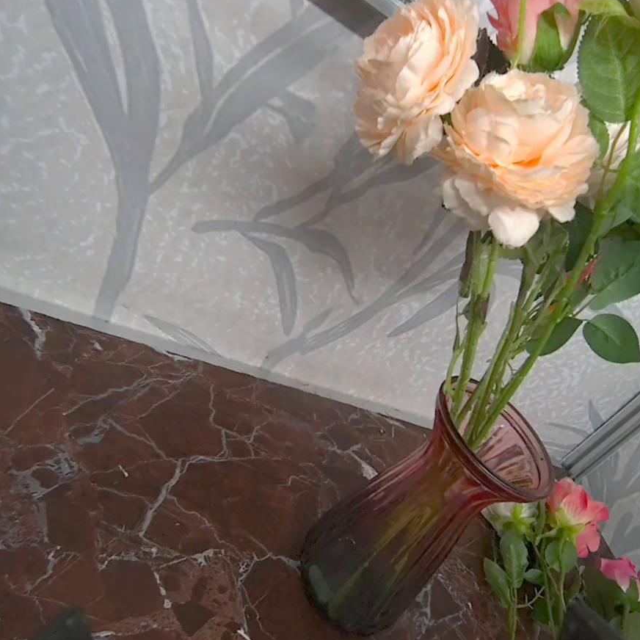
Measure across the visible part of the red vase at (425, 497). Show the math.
Real size ≈ 22.8 cm
Edge pixels: (308, 595), (522, 417)
Apparent size = √((522 − 308)² + (595 − 417)²) = 278 px
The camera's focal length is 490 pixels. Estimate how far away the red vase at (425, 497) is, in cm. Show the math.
Depth = focal length × real size ÷ apparent size = 490 × 22.8 ÷ 278 = 40.2 cm
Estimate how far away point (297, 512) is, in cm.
49.3
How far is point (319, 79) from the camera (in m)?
0.449
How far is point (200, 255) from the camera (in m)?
0.536
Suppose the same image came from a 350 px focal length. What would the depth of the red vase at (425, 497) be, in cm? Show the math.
Depth = focal length × real size ÷ apparent size = 350 × 22.8 ÷ 278 = 28.7 cm
